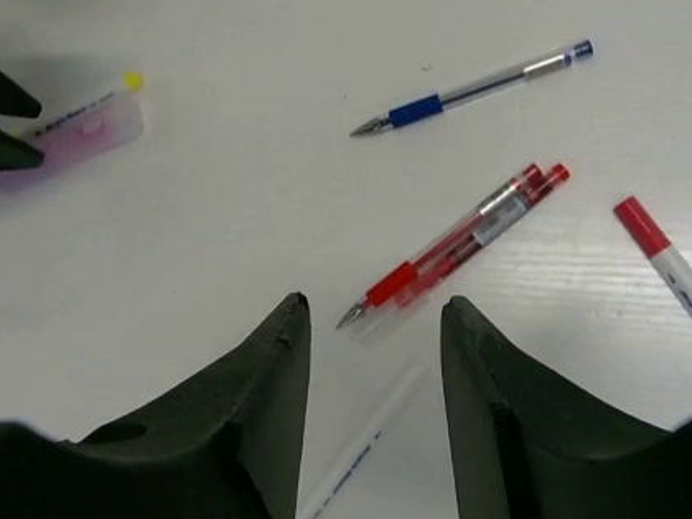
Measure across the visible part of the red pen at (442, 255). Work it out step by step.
Physical span ≈ 13.6 cm
Endpoints: (359, 321), (559, 164)
Span in the image = √((559 - 359)² + (321 - 164)²) = 254 px
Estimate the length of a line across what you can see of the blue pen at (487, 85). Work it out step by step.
Physical span ≈ 13.8 cm
Endpoints: (351, 134), (592, 49)
Span in the image = √((592 - 351)² + (134 - 49)²) = 256 px
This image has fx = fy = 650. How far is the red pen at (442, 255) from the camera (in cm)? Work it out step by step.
Distance from the camera = focal length · physical span / span in the image = 650 · 13.6 / 254 = 34.8 cm
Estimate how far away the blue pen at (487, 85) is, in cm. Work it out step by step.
Distance from the camera = focal length · physical span / span in the image = 650 · 13.8 / 256 = 35.0 cm
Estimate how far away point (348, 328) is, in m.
0.36
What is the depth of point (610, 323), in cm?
32.3
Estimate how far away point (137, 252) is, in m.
0.40
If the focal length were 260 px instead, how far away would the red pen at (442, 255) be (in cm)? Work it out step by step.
Distance from the camera = focal length · physical span / span in the image = 260 · 13.6 / 254 = 13.9 cm
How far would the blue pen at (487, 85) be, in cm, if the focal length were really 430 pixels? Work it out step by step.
Distance from the camera = focal length · physical span / span in the image = 430 · 13.8 / 256 = 23.2 cm
